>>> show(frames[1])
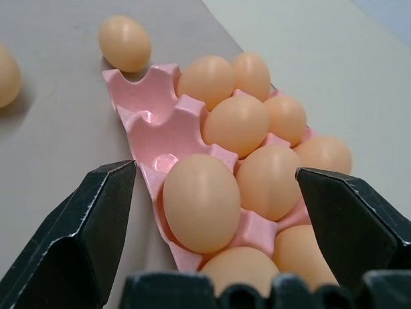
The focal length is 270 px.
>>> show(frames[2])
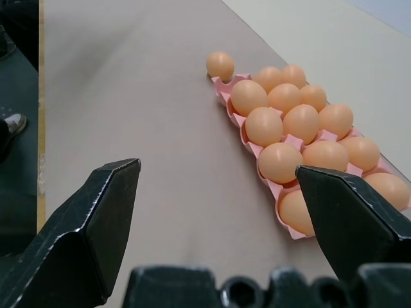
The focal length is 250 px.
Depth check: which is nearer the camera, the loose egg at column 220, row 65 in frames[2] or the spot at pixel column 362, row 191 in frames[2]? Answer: spot at pixel column 362, row 191 in frames[2]
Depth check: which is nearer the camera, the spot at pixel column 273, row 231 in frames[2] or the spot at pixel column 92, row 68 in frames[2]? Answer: spot at pixel column 273, row 231 in frames[2]
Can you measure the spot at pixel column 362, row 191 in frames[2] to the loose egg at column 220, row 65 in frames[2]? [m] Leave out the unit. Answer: 0.325
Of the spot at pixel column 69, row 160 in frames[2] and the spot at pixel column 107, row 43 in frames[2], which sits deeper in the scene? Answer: spot at pixel column 107, row 43 in frames[2]
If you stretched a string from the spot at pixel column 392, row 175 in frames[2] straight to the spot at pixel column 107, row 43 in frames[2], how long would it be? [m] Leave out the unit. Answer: 0.446
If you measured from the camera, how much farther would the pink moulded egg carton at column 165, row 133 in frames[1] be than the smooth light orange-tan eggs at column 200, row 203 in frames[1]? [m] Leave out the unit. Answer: 0.054
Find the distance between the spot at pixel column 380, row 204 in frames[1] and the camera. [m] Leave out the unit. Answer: 0.067
